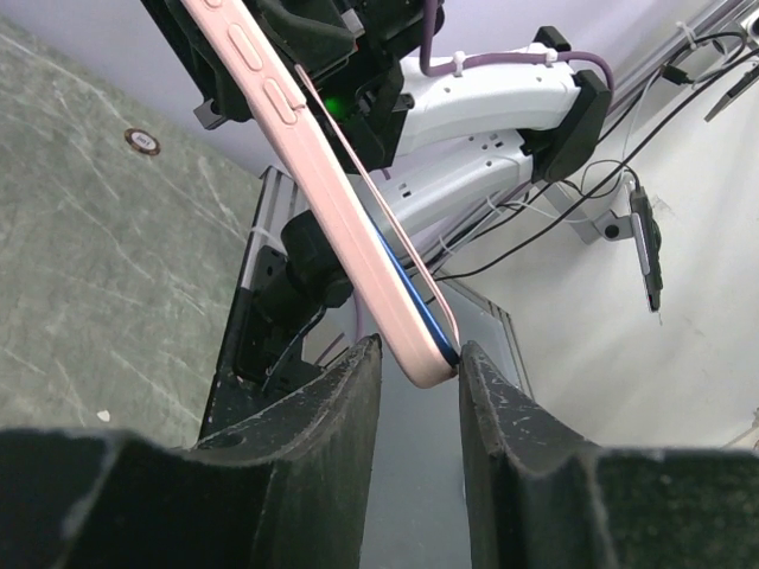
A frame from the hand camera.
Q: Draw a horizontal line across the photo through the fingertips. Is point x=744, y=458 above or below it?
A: Below
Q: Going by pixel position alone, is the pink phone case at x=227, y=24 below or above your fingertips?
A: Above
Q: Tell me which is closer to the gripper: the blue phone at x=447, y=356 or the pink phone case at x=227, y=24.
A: The blue phone
